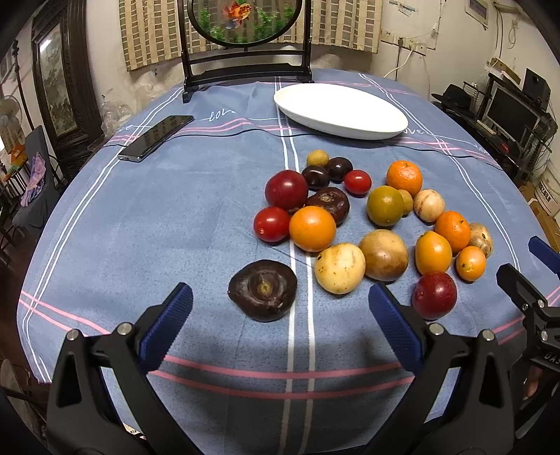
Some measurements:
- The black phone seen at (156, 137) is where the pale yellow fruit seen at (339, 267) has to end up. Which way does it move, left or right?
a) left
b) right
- a)
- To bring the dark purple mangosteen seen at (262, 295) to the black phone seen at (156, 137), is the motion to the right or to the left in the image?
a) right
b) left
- b)
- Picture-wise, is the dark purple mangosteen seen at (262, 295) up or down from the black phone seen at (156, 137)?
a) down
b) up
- a)
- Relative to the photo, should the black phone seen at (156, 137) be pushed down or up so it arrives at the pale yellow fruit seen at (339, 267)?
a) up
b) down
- b)
